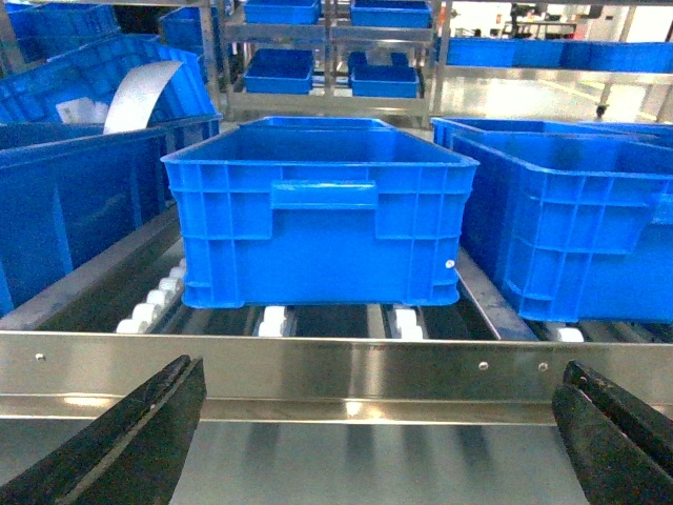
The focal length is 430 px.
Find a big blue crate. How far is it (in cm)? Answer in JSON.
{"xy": [298, 215], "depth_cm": 42.8}
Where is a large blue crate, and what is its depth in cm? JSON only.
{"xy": [89, 73], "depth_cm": 79.7}
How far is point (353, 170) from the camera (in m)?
0.411
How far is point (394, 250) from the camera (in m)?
0.454
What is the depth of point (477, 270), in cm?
53.4
